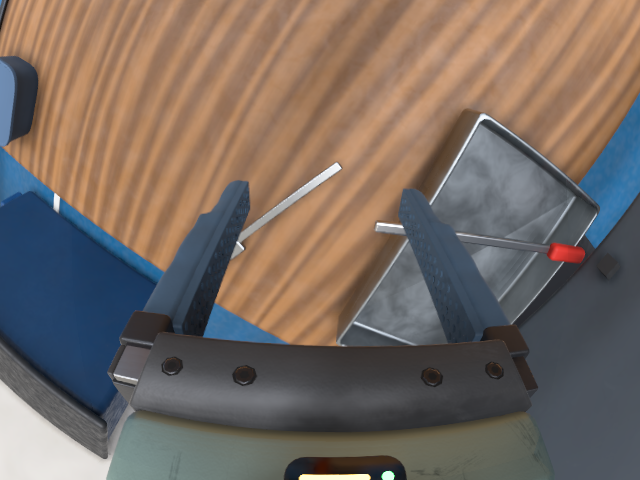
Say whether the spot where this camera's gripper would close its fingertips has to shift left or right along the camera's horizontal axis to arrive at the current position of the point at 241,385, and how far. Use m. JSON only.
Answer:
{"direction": "left", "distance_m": 0.018}

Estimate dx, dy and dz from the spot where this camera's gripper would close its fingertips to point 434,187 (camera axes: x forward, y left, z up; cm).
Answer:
(26.9, -16.4, 5.4)

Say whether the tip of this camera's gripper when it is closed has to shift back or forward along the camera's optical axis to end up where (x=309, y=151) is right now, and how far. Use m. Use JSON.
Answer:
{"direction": "forward", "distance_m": 0.333}

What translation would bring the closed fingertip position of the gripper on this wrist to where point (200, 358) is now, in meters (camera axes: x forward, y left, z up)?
(-0.109, 0.027, -0.046)

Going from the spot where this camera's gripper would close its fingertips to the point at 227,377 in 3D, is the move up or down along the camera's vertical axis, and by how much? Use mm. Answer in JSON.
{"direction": "down", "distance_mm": 49}

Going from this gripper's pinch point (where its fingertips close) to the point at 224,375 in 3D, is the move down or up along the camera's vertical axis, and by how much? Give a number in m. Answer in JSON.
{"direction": "down", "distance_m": 0.048}

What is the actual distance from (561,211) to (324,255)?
472 millimetres

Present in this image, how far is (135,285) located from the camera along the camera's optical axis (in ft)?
5.529

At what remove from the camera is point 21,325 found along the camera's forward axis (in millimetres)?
1031

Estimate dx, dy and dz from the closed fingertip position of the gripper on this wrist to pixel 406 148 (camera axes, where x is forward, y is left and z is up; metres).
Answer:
(0.312, -0.135, 0.124)

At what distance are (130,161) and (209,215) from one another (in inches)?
21.59

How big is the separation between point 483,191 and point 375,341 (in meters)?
0.367

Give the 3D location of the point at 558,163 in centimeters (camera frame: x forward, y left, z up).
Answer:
(44.7, -43.1, 13.8)

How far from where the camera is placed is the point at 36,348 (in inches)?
40.17

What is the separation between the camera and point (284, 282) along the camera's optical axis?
0.630 meters

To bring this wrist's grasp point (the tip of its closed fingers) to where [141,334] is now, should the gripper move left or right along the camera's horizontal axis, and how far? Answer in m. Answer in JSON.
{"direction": "left", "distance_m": 0.048}

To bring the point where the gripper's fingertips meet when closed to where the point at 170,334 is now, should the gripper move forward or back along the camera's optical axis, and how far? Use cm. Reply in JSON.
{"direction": "back", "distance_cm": 10.5}

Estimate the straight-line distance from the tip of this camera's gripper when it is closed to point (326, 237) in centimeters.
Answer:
40.5

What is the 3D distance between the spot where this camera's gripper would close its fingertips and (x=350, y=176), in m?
0.359

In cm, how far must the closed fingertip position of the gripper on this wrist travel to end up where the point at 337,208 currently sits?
37.8
